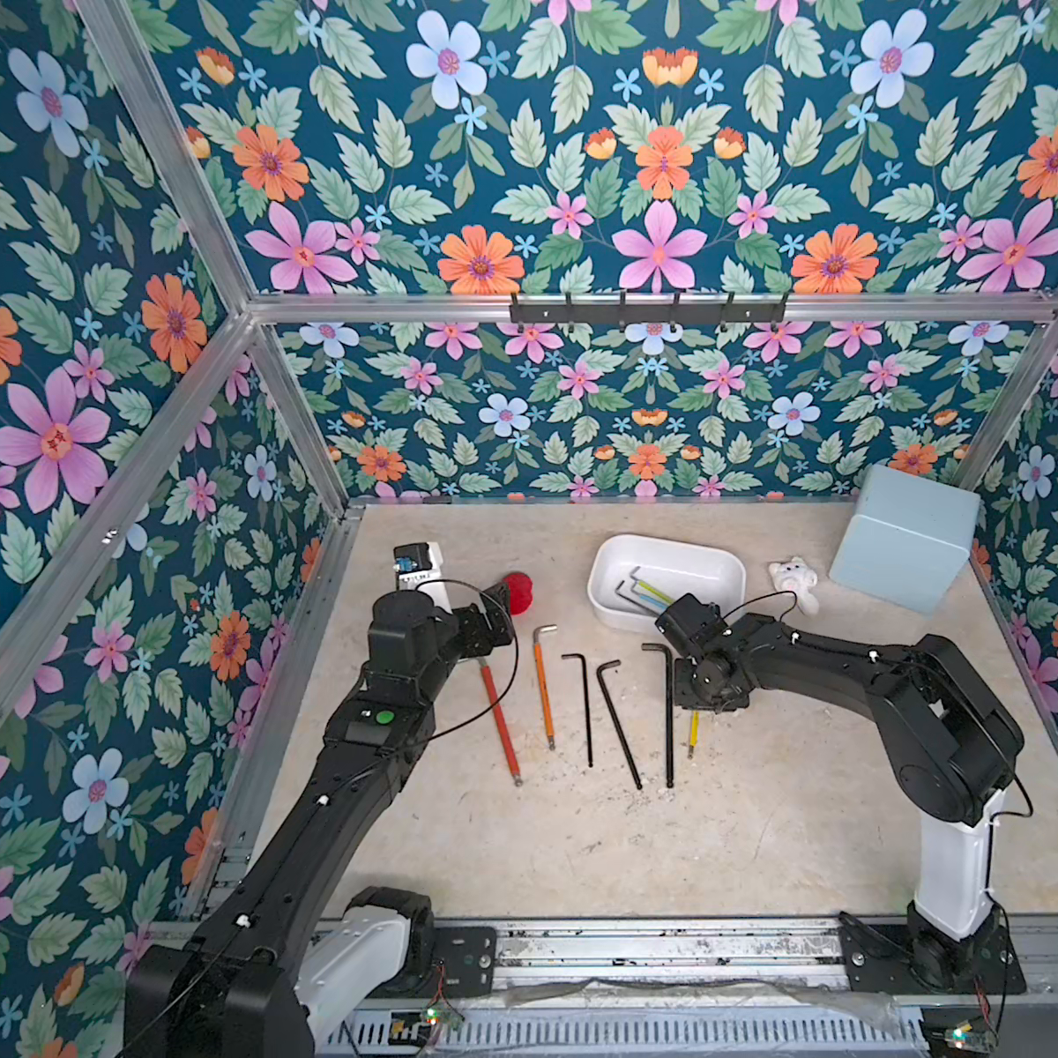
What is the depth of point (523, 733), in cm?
93.8
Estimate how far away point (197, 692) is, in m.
0.877
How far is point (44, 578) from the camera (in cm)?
62.7
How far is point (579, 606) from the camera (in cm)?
107.6
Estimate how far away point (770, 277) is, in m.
0.936
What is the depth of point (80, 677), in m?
0.696
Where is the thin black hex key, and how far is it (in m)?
(563, 655), 1.016 m
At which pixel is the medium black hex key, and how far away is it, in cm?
(616, 718), 95.1 cm
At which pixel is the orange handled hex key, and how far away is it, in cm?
(547, 627), 104.6 cm
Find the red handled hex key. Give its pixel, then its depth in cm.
(517, 779), 89.3 cm
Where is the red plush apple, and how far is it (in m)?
(517, 584), 1.092 m
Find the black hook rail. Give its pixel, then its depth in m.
(621, 314), 0.945 m
